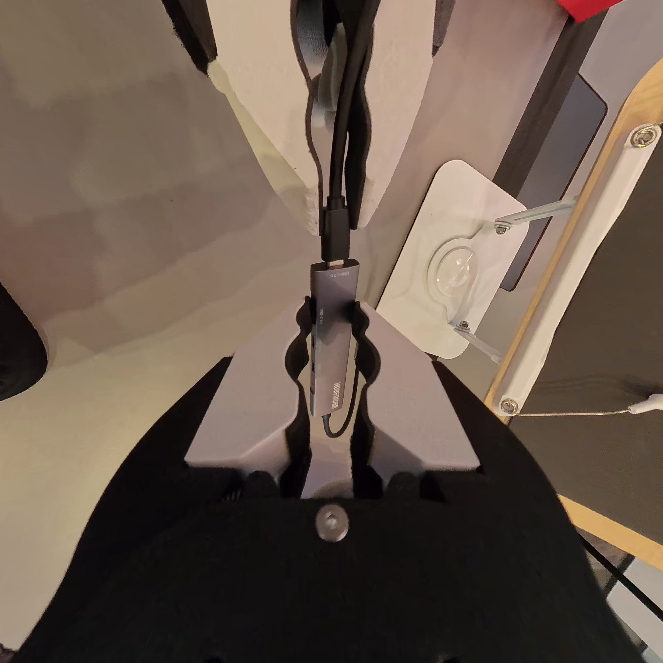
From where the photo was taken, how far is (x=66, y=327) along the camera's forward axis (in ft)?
0.873

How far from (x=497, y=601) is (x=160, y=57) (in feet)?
1.182

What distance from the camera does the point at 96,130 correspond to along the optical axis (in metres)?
0.229

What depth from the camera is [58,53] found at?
20.9cm

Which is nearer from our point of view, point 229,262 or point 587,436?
point 587,436

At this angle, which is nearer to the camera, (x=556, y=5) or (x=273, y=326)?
(x=273, y=326)

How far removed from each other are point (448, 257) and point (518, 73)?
211 millimetres

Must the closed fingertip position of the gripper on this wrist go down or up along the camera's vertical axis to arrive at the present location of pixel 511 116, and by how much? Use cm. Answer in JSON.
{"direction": "up", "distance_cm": 23.7}

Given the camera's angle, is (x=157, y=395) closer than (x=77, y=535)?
Yes

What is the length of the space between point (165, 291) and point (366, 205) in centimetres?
25.2

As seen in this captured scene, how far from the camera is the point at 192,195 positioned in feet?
0.860

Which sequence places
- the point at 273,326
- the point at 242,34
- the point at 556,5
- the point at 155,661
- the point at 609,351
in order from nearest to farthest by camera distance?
the point at 155,661
the point at 242,34
the point at 273,326
the point at 609,351
the point at 556,5

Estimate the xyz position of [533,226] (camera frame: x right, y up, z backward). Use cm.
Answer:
(28.0, 14.6, -38.5)

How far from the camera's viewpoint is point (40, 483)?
0.304 meters

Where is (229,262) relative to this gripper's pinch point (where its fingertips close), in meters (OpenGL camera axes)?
(-0.106, 0.057, -0.137)

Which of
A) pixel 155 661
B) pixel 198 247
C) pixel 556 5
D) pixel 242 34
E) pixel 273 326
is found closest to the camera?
pixel 155 661

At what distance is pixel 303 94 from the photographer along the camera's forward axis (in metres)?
0.082

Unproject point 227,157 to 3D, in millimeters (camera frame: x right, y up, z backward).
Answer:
(-98, 163, -261)

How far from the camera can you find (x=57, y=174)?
0.231 metres

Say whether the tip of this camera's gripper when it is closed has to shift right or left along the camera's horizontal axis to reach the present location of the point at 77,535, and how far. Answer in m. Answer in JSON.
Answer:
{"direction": "left", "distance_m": 0.306}

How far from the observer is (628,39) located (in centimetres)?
33.8

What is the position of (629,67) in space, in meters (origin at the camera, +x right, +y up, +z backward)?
(0.375, 0.332, -0.350)

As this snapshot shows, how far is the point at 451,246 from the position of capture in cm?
34.9

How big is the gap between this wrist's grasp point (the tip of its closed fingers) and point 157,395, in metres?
0.267

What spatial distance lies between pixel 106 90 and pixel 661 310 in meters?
0.440

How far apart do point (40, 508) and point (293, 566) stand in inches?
17.69

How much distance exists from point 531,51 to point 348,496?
62.3 centimetres
